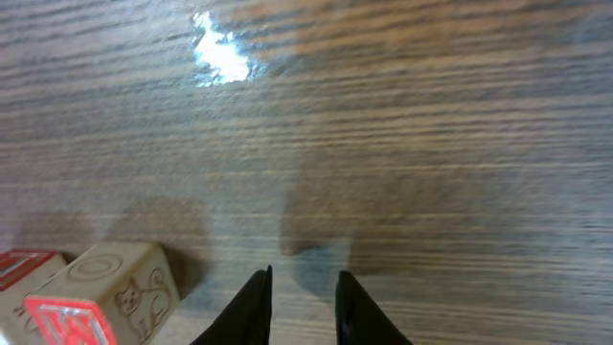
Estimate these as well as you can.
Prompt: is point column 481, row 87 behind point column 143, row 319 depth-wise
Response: no

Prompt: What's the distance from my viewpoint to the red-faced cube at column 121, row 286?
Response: 98mm

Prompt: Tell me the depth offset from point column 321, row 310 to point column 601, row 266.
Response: -28mm

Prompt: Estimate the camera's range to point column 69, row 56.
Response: 94mm

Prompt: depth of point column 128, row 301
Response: 101mm

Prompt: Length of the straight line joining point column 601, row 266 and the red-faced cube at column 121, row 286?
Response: 141mm

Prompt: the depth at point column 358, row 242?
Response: 98mm

